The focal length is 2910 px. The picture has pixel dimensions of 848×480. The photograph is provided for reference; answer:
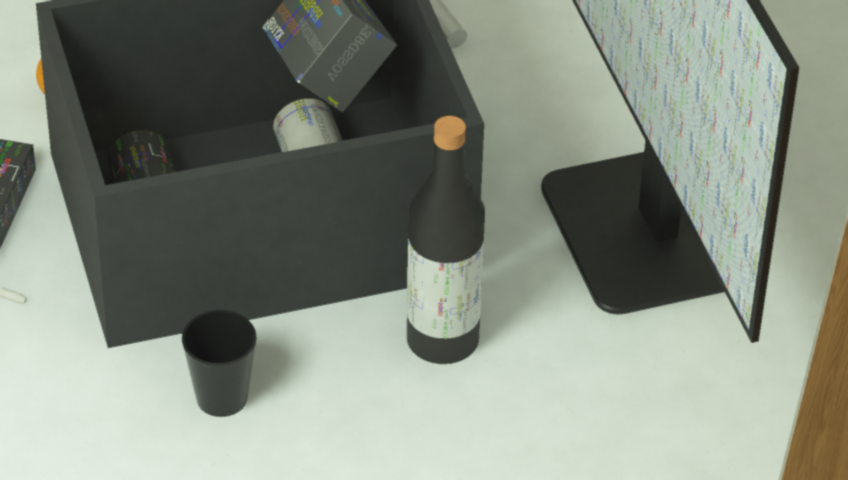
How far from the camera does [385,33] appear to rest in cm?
302.4

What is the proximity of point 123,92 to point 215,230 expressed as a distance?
29.4 cm

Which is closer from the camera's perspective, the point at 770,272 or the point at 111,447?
the point at 111,447

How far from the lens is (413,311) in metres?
2.97

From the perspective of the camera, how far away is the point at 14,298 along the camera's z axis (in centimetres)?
304.8

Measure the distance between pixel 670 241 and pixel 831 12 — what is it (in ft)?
1.45

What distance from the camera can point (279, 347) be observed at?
118.77 inches

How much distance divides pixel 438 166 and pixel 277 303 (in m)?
0.29

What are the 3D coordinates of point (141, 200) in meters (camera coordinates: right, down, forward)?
(-0.279, -0.039, 2.875)

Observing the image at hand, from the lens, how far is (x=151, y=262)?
294.1cm

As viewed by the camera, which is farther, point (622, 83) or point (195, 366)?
point (622, 83)

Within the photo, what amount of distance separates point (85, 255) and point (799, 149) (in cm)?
80.3

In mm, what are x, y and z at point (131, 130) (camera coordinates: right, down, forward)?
(-321, -120, 3203)

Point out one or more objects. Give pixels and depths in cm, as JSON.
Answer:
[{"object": "cup", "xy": [220, 360], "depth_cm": 296.5}, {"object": "bottle", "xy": [445, 255], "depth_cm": 288.9}]

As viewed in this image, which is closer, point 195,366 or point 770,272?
point 195,366

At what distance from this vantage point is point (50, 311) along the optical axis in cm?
304.6

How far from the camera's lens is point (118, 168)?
10.237 feet

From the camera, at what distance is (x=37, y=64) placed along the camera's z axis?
3.25 metres
